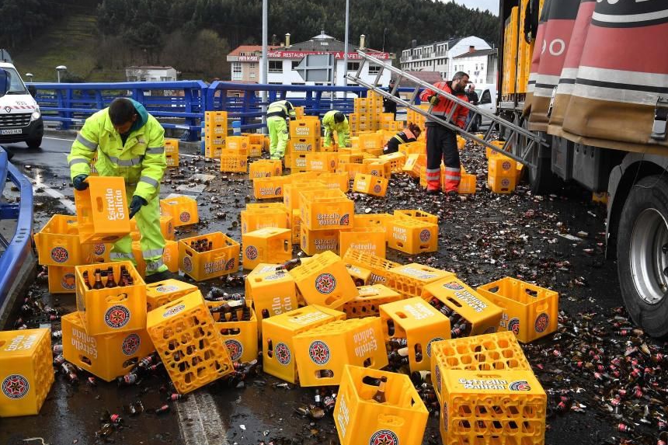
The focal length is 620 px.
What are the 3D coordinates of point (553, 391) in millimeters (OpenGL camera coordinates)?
(1439, -1107, -4150)

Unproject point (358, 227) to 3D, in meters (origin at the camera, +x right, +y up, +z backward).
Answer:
(0.28, -0.06, -7.29)

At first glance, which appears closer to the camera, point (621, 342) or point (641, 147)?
point (641, 147)

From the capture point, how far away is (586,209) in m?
9.77

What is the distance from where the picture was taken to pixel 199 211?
31.5 ft

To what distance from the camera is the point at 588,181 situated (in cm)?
608

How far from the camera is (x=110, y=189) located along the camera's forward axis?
204 inches

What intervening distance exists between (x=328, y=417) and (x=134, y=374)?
1.36 m

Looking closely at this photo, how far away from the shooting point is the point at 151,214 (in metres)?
6.17

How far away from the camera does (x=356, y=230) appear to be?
23.3ft

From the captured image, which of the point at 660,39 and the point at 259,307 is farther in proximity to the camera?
the point at 259,307

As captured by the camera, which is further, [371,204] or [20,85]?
[20,85]

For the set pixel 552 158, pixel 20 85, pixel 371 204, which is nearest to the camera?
pixel 552 158

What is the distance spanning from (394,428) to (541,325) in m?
2.10

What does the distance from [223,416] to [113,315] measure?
0.98 m

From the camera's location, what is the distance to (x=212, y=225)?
872cm

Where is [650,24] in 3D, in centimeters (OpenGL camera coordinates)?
(197, 123, -394)

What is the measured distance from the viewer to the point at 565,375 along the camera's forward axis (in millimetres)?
4378

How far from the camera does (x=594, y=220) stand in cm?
907

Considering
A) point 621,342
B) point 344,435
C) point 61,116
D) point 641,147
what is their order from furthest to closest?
1. point 61,116
2. point 621,342
3. point 641,147
4. point 344,435

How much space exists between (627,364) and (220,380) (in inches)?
112

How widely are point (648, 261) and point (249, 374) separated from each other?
321 cm

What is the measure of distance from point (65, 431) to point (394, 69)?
8.76 metres
